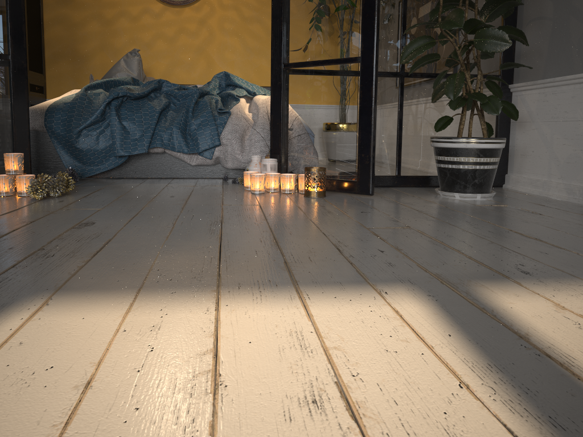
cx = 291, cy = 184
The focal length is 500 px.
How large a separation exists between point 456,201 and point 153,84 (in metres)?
2.04

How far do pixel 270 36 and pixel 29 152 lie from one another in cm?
324

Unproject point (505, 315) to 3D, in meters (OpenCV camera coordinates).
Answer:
(0.37, 0.23, 0.88)

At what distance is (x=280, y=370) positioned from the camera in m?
0.67

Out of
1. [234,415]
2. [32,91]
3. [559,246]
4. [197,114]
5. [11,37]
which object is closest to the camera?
[234,415]

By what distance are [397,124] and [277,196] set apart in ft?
2.93

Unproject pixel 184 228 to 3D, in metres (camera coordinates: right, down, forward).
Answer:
(-0.34, 0.14, 1.62)

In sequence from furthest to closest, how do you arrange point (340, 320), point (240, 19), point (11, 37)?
point (240, 19)
point (11, 37)
point (340, 320)

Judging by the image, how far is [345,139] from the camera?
2.50m

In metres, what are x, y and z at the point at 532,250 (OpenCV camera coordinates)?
(0.66, 0.18, 1.38)

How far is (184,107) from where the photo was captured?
3.22 m

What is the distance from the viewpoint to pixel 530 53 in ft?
9.01

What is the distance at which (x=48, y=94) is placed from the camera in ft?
16.7

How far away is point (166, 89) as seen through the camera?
11.1 feet

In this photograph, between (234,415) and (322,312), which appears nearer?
(234,415)

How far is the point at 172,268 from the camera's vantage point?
1.15 m

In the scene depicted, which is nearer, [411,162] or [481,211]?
[481,211]

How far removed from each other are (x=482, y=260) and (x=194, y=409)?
901 millimetres

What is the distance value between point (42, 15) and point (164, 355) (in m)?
5.19

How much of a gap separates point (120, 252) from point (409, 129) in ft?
6.53

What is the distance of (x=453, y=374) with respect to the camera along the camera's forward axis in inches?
26.3

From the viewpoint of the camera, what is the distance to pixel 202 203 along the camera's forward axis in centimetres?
215

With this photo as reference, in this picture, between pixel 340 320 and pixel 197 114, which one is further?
pixel 197 114
